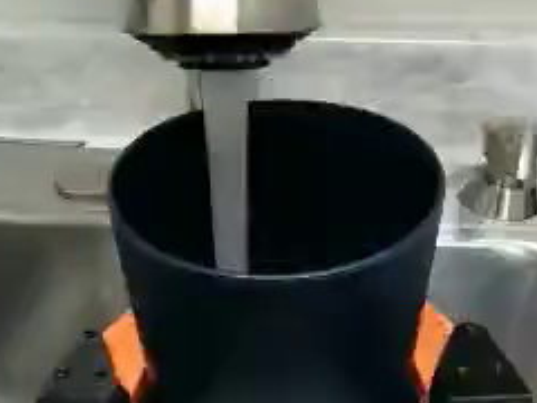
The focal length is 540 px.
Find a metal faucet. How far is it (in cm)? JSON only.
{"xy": [502, 193], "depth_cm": 35.1}
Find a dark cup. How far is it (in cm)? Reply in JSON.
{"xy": [278, 361], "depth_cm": 9.4}
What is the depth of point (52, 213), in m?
0.38
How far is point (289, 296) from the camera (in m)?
0.09
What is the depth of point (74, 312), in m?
0.40
